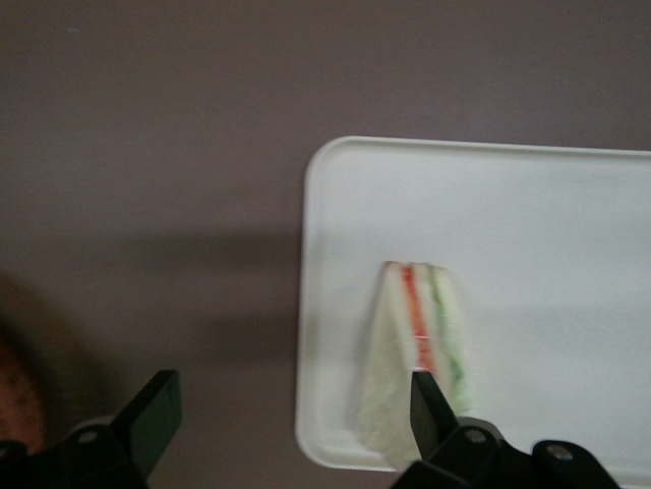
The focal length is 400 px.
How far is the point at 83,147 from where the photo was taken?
30.7 cm

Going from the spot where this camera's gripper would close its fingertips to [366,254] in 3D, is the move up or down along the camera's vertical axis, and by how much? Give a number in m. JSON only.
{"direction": "up", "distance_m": 0.049}

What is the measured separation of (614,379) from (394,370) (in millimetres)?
179

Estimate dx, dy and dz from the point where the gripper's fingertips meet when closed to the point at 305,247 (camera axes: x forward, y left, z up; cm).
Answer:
(14.5, 0.6, 5.5)

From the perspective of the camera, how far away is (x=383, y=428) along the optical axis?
0.318 m

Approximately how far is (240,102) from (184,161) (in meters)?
0.063

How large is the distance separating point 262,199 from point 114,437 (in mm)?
220

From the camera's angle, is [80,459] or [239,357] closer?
[80,459]

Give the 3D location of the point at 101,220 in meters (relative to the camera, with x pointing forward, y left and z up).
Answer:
(0.314, 0.182, 0.024)

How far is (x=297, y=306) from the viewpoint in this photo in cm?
31.9

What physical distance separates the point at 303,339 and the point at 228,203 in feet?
0.408

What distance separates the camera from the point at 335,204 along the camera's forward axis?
11.94 inches

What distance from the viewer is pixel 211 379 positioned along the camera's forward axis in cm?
33.1

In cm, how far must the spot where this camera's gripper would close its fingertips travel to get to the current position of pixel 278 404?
18.9

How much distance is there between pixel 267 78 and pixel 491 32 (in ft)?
0.548

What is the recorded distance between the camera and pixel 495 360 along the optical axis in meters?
0.317

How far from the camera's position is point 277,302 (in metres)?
0.319

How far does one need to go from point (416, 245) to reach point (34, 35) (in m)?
0.329

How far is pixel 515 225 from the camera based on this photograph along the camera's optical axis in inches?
11.84

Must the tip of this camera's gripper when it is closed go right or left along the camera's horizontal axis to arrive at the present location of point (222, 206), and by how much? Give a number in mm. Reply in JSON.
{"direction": "left", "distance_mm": 71}

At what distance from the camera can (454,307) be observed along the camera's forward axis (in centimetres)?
31.2

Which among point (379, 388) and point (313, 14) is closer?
point (313, 14)

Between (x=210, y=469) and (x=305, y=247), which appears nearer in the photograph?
(x=305, y=247)

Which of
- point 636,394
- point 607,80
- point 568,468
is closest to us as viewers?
point 568,468

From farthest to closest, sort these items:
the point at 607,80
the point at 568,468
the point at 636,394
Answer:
1. the point at 636,394
2. the point at 607,80
3. the point at 568,468

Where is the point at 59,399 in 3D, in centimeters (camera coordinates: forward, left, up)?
(33.7, 23.1, -12.9)

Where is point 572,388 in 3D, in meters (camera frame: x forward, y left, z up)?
(0.318, -0.198, -0.112)
